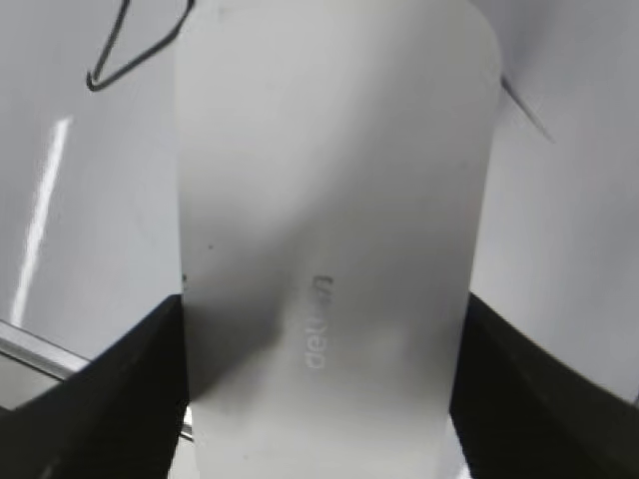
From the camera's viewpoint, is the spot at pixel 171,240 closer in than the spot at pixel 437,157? no
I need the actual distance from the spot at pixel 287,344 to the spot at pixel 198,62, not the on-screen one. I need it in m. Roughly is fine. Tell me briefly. I get 0.06 m.
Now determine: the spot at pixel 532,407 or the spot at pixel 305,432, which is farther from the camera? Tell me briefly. I'd go with the spot at pixel 305,432.
